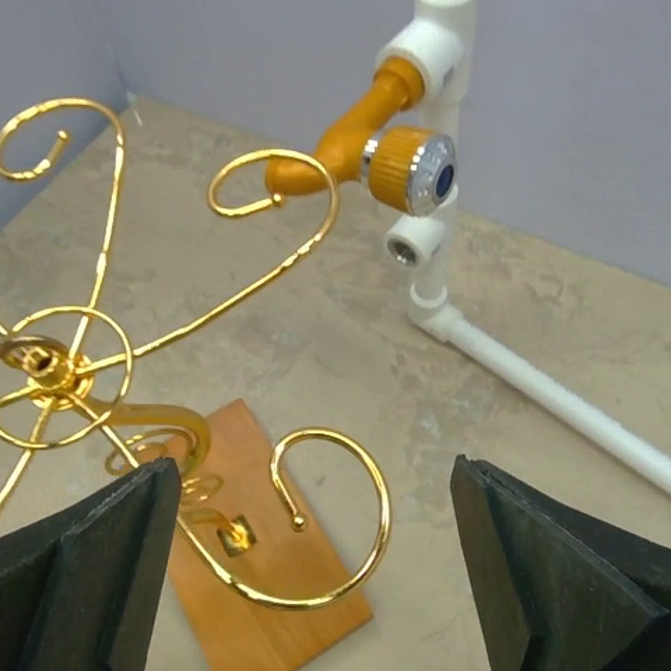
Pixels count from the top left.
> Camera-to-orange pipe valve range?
266 mm
